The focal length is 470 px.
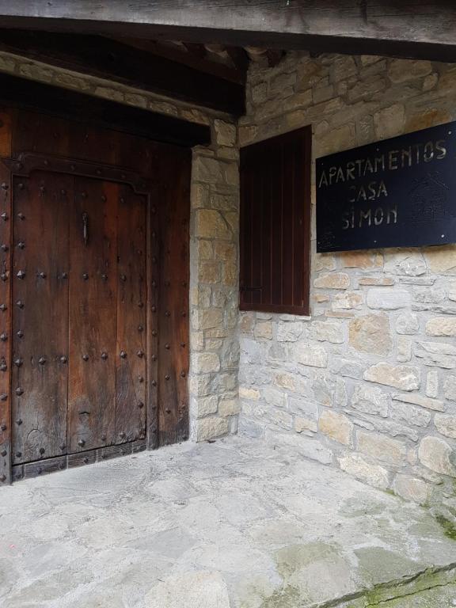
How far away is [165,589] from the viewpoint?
5.54ft

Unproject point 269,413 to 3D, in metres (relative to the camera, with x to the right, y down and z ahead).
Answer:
(0.29, 0.76, 3.22)

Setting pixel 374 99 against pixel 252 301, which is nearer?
pixel 374 99

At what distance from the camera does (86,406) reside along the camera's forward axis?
2.83 metres

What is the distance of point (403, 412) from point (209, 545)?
3.89 feet

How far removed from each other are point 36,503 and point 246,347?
1.67 metres

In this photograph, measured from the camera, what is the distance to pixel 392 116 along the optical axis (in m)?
2.49

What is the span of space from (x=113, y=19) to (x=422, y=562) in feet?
7.69

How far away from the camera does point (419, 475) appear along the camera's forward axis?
7.80ft

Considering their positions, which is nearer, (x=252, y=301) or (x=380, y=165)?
(x=380, y=165)

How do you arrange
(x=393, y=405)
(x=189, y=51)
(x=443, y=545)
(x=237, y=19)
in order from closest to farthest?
1. (x=237, y=19)
2. (x=443, y=545)
3. (x=393, y=405)
4. (x=189, y=51)

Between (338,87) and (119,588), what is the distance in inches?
109

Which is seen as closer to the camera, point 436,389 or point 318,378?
point 436,389

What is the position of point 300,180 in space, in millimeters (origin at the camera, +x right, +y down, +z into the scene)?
(462, -785, 2982)

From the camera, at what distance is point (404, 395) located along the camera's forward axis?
2.43 m

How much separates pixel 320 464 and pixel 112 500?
4.11ft

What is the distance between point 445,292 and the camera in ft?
7.44

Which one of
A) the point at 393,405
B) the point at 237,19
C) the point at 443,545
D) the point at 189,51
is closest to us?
the point at 237,19

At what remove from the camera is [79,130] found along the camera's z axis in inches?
108

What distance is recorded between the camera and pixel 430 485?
2.33 meters

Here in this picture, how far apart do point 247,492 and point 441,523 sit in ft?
3.11

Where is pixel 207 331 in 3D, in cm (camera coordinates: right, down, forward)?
(-15, 19, 325)

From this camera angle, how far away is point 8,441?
2.54 metres
